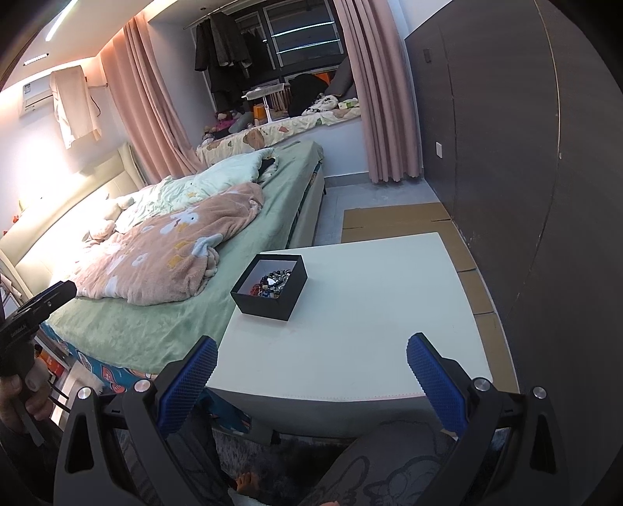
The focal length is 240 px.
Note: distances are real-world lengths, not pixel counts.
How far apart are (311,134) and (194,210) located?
1.356 meters

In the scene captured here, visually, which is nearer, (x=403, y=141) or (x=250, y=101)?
(x=403, y=141)

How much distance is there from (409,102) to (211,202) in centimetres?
151.2

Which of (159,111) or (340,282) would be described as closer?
(340,282)

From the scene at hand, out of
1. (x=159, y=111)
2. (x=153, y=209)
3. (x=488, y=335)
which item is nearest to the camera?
(x=488, y=335)

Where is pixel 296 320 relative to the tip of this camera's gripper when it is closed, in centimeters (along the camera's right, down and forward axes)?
(-2.7, 5.9, 29.2)

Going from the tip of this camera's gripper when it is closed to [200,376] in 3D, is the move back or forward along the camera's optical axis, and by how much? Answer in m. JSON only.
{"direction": "back", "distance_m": 0.043}

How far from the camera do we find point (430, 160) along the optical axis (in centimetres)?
148.4

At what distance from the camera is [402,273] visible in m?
0.443

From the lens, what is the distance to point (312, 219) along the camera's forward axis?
1267 mm

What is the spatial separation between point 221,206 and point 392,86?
1471 mm

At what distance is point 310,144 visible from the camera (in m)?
1.556

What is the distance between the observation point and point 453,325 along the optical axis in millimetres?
321

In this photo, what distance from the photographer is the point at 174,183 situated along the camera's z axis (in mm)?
1310

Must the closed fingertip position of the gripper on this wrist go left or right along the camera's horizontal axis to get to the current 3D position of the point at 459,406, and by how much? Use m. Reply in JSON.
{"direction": "right", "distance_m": 0.047}

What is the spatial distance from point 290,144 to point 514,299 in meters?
1.720

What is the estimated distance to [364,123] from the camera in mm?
1478

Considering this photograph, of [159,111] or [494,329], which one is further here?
[159,111]

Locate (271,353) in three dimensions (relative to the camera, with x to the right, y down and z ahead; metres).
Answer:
(-0.066, 0.144, 0.375)

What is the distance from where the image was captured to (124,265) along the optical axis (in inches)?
25.39

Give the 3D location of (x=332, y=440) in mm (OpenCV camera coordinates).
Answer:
(63, 518, 575)

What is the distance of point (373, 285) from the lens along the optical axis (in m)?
0.441

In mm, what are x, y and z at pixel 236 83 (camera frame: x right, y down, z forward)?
(-782, -1910, 1855)

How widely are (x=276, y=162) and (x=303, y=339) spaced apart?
1122mm

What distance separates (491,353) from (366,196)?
54.99 inches

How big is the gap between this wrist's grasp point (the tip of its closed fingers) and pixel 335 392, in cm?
22.0

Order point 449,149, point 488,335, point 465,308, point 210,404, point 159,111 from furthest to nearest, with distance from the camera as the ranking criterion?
point 159,111 > point 449,149 > point 488,335 > point 210,404 > point 465,308
